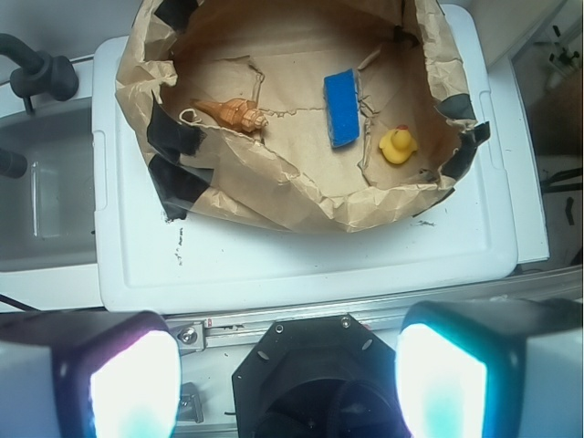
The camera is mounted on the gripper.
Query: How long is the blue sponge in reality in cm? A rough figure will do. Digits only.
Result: 7
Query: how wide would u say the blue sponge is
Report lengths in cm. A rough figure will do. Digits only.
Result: 3
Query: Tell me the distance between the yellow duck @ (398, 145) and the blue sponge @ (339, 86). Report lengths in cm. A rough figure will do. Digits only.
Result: 8
